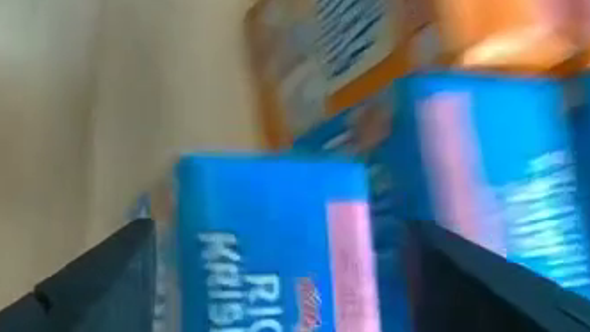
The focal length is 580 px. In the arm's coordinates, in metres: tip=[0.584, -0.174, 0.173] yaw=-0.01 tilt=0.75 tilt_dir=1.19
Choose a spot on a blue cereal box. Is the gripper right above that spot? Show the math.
Blue cereal box: pixel (457, 139)
Going straight down, the gripper lands at: (131, 297)
Error right in the image ≈ 0.049 m
Error up in the image ≈ 0.027 m
Image right, in the arm's axes = (cos(yaw), sin(yaw)) = (cos(-0.01), sin(-0.01)) = (1.000, -0.010)
Image up, in the arm's axes = (-sin(yaw), cos(yaw)) = (0.010, 1.000)
Move = error right × image right + error up × image up = 0.049 × (1.000, -0.010) + 0.027 × (0.010, 1.000) = (0.049, 0.027) m
New position = tip + move = (0.584, -0.174) + (0.049, 0.027) = (0.633, -0.147) m
Length of the move = √(0.049² + 0.027²) = 0.056 m
Lined up (within 0.02 m)? 0.056 ≥ 0.02, so no
